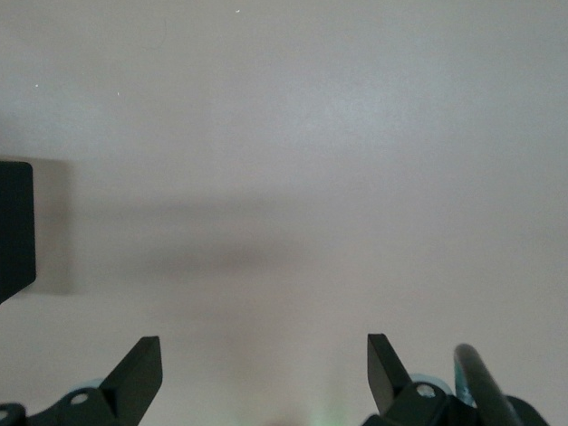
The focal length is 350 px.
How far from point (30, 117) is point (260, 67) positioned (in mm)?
410

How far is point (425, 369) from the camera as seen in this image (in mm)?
670

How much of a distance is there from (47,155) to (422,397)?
2.322 ft

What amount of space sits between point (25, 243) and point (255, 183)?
0.41 meters

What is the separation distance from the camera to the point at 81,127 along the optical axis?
608 millimetres

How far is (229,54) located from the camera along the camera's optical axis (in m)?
0.58

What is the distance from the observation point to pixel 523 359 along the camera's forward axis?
659mm

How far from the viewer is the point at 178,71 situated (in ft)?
1.92

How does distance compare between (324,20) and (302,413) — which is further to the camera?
(302,413)

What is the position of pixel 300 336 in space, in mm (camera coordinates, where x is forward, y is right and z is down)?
(666, 31, 236)

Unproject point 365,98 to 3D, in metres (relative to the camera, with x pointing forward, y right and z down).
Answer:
(0.584, 0.137, -0.193)

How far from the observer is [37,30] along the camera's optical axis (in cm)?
58.2

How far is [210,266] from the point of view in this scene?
64.7 centimetres

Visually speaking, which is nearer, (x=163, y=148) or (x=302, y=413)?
(x=163, y=148)

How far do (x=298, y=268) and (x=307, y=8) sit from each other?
1.441 ft

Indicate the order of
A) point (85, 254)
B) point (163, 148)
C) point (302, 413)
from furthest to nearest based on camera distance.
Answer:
point (302, 413) → point (85, 254) → point (163, 148)

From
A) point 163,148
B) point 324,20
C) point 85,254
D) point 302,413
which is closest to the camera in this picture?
point 324,20

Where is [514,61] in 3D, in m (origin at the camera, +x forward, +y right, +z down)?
(0.565, 0.378, -0.248)

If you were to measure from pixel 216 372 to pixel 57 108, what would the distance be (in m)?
0.56

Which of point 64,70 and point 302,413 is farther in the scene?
point 302,413

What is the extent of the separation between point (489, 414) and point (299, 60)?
1.886 feet

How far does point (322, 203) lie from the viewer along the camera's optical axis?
24.34 inches

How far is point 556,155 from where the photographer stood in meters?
0.59
